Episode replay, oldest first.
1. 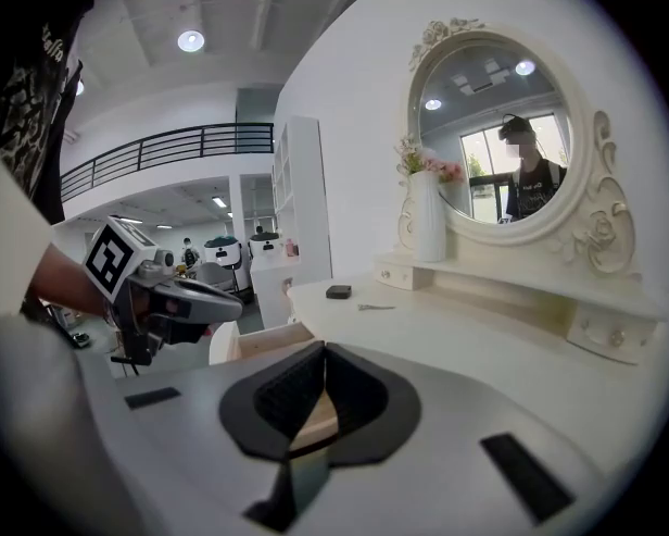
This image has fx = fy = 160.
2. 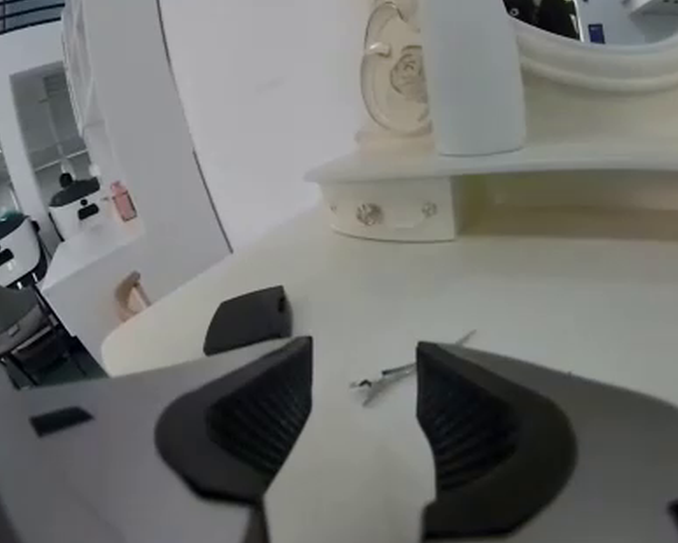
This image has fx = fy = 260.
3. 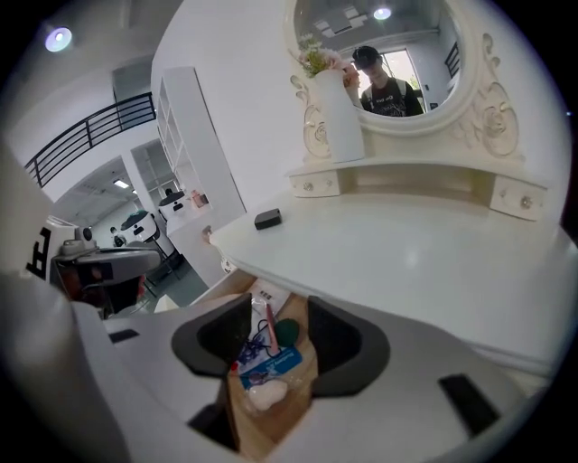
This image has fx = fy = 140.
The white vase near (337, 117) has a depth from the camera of 26.3 cm.
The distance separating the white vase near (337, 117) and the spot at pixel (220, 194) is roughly 91.0 cm.
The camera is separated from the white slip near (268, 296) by 30.6 cm.
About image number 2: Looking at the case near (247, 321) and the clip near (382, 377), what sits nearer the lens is the clip.
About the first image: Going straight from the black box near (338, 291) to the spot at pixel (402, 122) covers 62.0 cm.
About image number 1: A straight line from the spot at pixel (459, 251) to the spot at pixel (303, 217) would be 99.5 cm long.
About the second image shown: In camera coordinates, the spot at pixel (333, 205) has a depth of 32.3 cm.
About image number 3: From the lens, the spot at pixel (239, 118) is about 60.3 cm away.
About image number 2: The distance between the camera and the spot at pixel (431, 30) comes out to 16.8 cm.
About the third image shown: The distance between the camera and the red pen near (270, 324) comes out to 24.2 cm.
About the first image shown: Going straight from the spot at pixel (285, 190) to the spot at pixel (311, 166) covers 34.7 cm.
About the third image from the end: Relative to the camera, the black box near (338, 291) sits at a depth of 45.4 cm.
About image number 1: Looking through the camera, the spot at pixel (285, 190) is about 131.6 cm away.
